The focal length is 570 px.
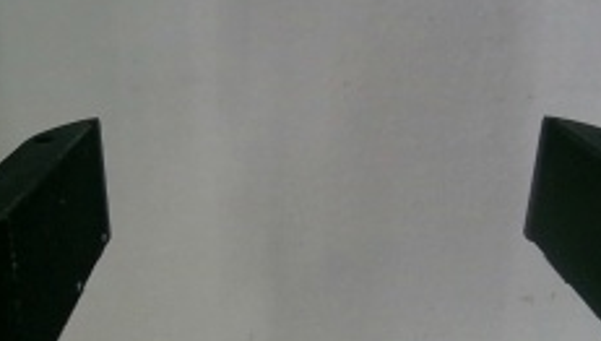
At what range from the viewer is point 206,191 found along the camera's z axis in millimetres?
216

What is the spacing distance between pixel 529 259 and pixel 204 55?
0.152 meters

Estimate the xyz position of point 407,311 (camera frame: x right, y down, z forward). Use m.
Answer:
(0.043, 0.057, 0.240)

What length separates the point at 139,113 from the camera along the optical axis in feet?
0.670

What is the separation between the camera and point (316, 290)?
0.234 metres

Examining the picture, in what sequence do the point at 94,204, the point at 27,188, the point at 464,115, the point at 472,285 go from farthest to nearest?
the point at 472,285 → the point at 464,115 → the point at 94,204 → the point at 27,188

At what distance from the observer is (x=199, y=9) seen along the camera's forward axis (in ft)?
0.634

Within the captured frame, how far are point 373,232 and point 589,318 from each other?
101 mm

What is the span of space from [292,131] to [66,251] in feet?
0.442

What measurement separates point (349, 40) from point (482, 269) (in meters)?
0.108

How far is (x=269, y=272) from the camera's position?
0.230m

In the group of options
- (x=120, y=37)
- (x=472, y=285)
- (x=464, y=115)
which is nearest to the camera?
(x=120, y=37)

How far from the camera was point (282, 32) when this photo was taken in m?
0.198

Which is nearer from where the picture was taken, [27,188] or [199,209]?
[27,188]

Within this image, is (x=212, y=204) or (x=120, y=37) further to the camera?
(x=212, y=204)

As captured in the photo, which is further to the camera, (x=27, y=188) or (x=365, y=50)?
(x=365, y=50)

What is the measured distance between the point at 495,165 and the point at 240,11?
0.113 meters

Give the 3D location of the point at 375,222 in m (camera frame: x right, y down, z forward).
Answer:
(0.029, 0.020, 0.226)

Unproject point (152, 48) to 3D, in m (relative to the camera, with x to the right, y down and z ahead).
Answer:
(-0.053, -0.044, 0.197)

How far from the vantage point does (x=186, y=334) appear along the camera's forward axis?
236 mm

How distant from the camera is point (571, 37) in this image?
208mm

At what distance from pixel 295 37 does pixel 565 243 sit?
127 mm

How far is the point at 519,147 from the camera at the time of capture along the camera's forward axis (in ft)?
0.724
